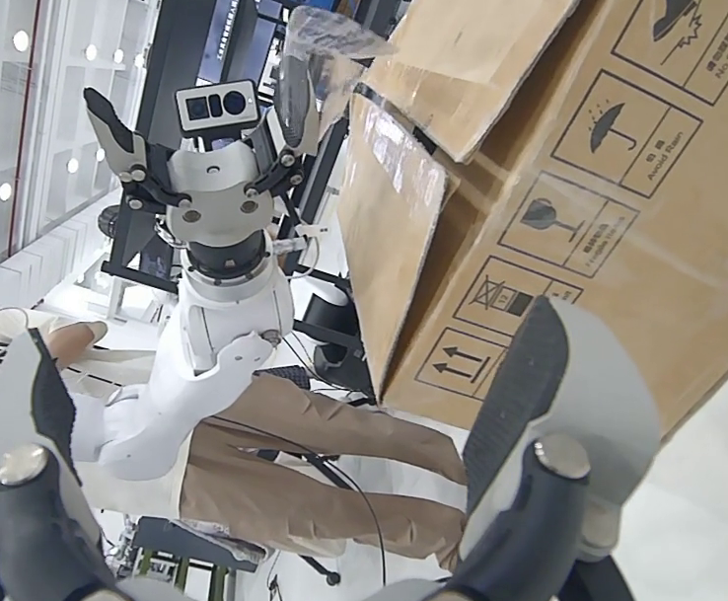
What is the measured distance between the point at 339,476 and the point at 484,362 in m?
0.899

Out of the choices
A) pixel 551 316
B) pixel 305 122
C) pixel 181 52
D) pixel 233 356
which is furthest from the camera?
pixel 181 52

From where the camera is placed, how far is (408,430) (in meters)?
1.060

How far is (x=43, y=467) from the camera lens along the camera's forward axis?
7.1 centimetres

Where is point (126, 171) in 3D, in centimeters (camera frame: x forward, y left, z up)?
(27.4, 14.6, 7.6)

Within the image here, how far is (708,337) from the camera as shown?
244 millimetres

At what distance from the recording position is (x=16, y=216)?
4.743 metres

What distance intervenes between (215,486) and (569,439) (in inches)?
37.46

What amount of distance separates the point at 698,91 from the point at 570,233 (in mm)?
69

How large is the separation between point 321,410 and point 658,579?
816 mm

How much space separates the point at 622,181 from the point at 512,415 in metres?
0.150

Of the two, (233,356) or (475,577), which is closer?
(475,577)

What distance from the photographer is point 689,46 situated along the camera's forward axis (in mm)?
175

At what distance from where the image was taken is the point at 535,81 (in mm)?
194

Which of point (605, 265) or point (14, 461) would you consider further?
point (605, 265)

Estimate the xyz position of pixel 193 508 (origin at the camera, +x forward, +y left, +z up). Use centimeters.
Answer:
(89.7, 32.9, -41.2)

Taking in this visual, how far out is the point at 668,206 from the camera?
0.207 m

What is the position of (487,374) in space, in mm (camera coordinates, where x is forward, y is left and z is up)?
(243, -59, -39)

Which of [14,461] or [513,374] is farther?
[513,374]

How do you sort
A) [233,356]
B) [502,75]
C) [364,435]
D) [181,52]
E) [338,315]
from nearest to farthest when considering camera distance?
[502,75]
[233,356]
[181,52]
[364,435]
[338,315]

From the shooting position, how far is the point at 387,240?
28.6 centimetres

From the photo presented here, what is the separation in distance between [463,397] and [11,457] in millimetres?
209

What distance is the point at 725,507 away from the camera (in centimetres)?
24.1
